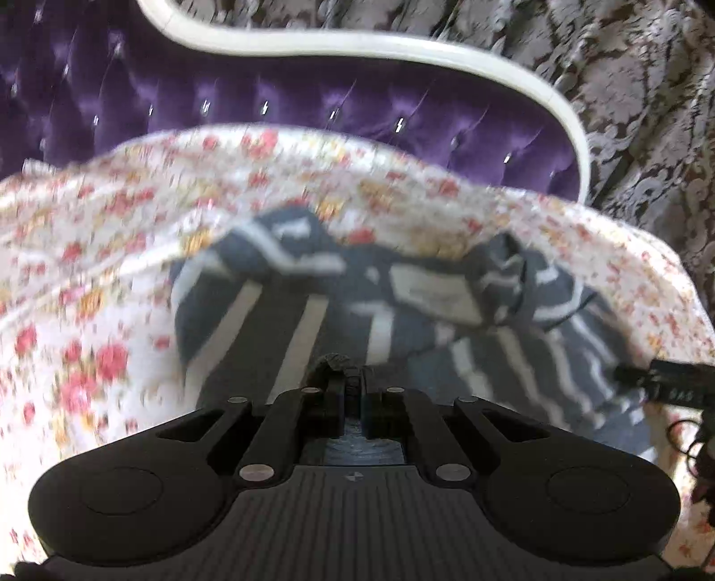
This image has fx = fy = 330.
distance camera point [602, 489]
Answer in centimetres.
Point [602, 489] sits about 4.4cm away.
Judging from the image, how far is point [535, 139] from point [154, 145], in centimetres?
Best guess: 58.1cm.
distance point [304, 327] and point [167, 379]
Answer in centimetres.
That's roughly 8.7cm.
